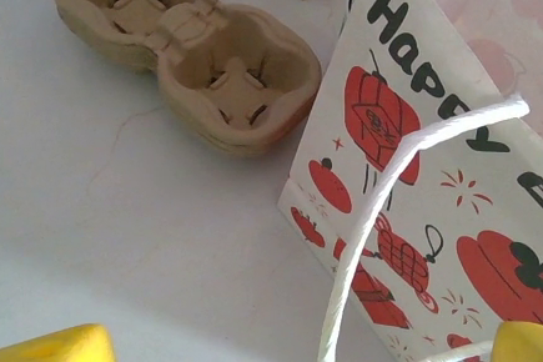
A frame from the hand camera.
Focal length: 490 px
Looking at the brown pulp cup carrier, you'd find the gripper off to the right in this shot.
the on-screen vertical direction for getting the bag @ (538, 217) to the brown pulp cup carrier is up
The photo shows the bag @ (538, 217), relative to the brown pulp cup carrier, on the right.
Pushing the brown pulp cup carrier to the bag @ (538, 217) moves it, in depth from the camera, closer
